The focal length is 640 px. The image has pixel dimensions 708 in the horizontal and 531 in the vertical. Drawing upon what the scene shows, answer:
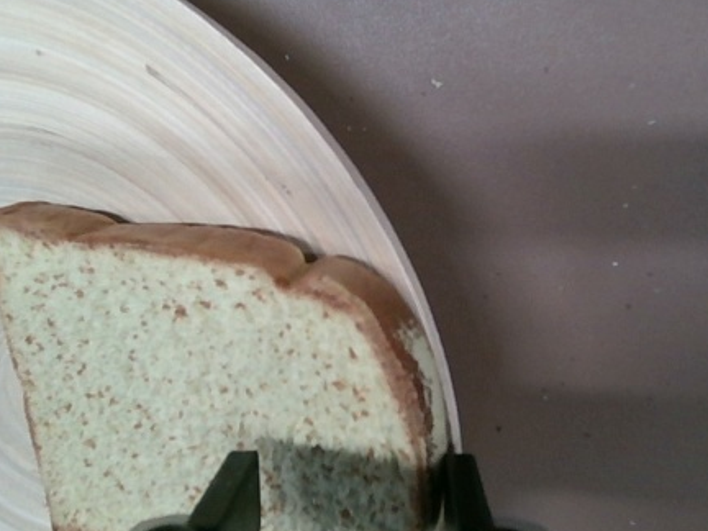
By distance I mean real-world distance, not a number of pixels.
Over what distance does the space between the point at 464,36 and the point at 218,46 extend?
0.07m

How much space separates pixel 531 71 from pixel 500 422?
0.350 ft

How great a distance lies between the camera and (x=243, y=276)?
0.15 meters

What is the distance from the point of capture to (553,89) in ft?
0.55

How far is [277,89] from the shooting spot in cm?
14.5

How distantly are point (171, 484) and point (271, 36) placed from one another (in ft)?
0.44

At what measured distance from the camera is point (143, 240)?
0.17m

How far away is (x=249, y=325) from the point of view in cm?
15.5

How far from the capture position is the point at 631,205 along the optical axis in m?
0.17

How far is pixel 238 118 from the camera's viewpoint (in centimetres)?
15.7

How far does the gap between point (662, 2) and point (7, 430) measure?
259 millimetres

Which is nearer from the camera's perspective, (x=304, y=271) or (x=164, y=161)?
(x=304, y=271)

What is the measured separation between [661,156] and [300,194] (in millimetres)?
96

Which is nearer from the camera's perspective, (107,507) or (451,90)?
(451,90)

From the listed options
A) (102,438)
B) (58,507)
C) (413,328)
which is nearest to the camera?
(413,328)

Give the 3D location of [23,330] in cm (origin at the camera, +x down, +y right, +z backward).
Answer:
(2.0, -10.0, -19.9)

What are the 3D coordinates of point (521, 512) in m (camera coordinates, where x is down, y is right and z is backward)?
(0.081, 0.055, -0.206)

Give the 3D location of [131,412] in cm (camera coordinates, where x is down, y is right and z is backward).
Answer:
(4.2, -6.3, -18.6)

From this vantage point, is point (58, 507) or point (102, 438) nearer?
point (102, 438)

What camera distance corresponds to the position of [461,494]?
0.14m

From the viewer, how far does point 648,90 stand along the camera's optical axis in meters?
0.16

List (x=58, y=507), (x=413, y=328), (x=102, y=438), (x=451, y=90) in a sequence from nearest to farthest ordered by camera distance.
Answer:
1. (x=413, y=328)
2. (x=451, y=90)
3. (x=102, y=438)
4. (x=58, y=507)

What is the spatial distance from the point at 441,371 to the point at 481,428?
0.187 feet
